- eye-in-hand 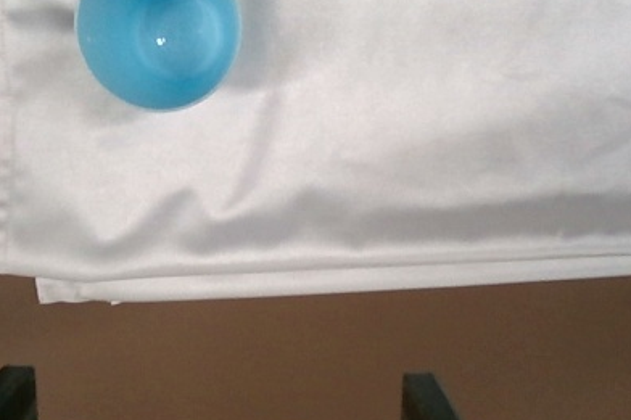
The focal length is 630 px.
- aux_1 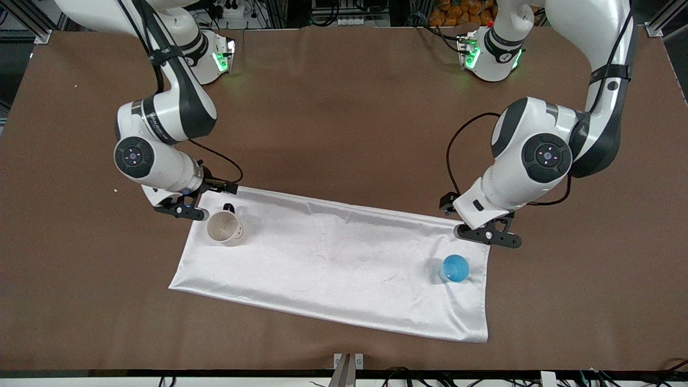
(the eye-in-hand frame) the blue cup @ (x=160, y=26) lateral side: left
